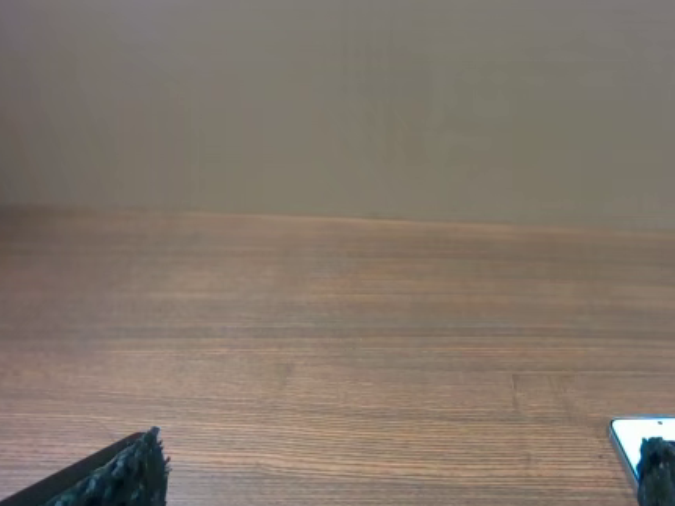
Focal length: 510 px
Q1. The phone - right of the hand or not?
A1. yes

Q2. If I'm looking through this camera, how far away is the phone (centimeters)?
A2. 32.7 cm

